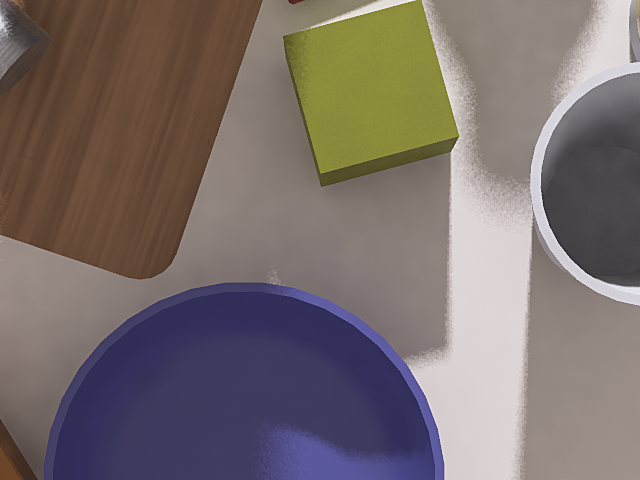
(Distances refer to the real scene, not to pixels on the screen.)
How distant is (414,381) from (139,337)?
0.293 ft

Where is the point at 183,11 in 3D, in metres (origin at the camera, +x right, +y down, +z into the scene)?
(-0.046, -0.077, 0.707)

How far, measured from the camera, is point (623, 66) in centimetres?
60.5

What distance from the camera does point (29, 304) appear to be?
70.1 cm

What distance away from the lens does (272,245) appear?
70.2 cm

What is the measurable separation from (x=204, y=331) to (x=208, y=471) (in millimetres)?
47

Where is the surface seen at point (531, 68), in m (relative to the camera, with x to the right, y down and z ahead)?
(0.071, -0.057, 0.706)

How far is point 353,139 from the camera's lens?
659mm

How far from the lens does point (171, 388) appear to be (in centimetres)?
69.3

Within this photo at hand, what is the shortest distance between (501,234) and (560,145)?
2.25 inches

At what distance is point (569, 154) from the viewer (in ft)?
2.266

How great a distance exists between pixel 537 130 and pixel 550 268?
46mm

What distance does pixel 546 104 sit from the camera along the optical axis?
705 millimetres

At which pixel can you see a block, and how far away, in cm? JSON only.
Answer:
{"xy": [371, 92], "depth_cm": 66.0}

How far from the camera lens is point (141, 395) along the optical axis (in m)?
0.689
